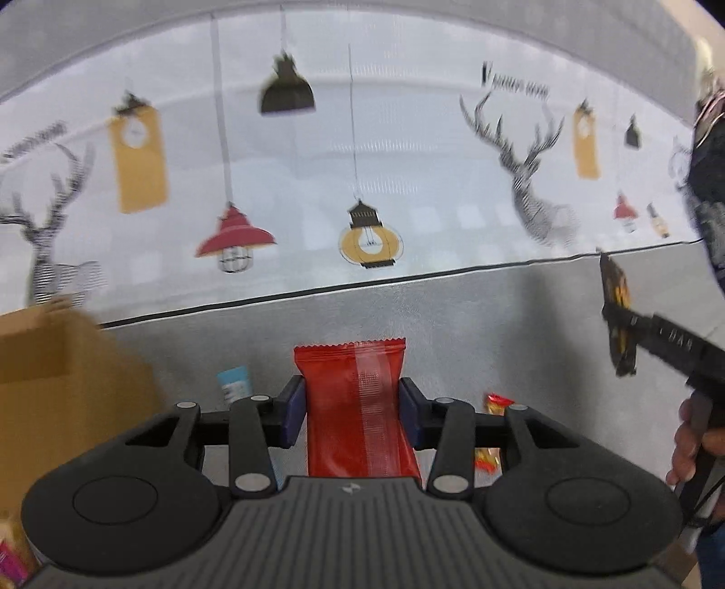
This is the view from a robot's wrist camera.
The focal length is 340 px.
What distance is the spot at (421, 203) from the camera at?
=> 0.361 m.
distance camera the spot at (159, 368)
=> 0.262 m.
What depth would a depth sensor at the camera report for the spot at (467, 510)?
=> 0.050 m.
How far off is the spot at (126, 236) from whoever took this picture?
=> 0.296 m.
